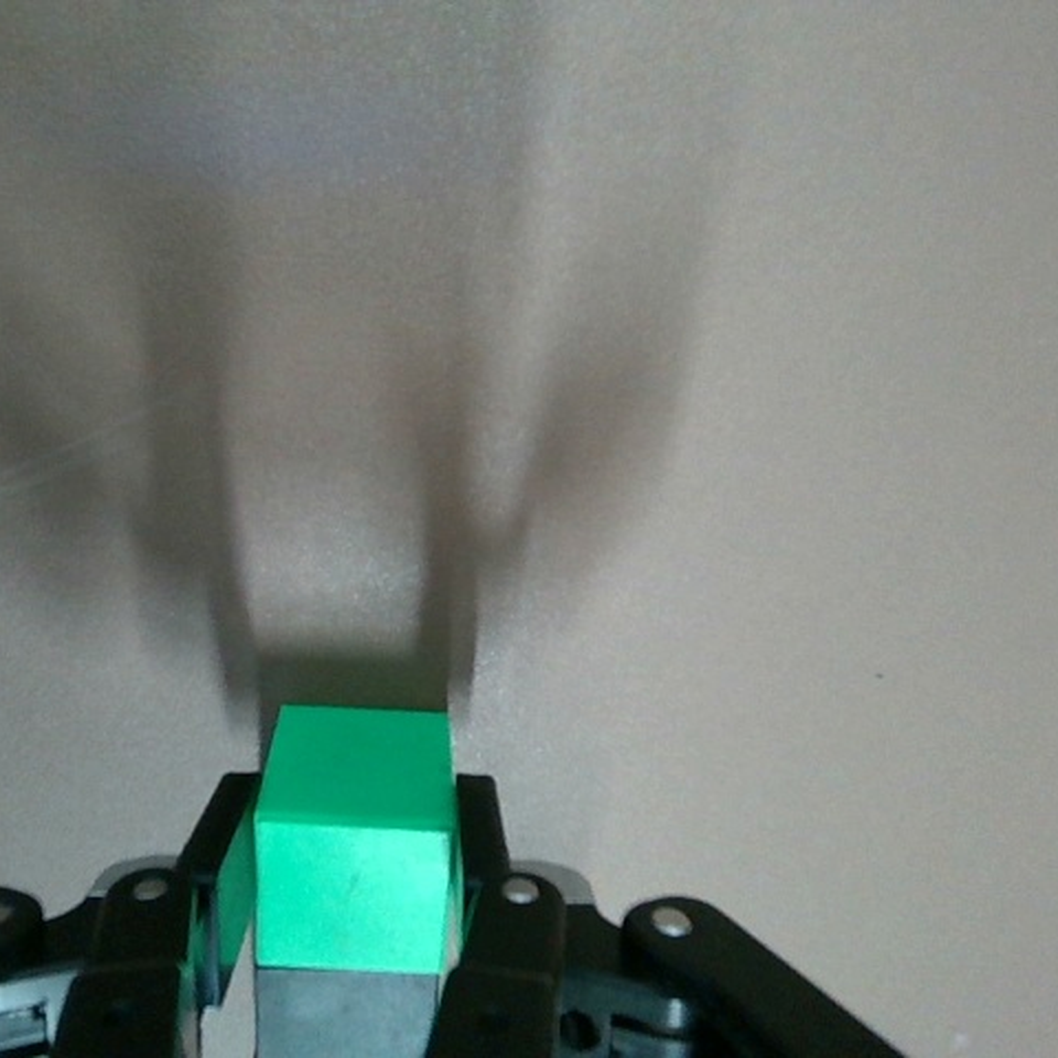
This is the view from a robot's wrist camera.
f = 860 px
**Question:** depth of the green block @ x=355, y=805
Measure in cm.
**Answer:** The green block @ x=355, y=805 has a depth from the camera of 14.3 cm.

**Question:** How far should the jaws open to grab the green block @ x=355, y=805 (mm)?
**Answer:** The true width of the green block @ x=355, y=805 is 33 mm.

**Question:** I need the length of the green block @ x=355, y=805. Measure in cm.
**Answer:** The estimated length of the green block @ x=355, y=805 is 4.7 cm.

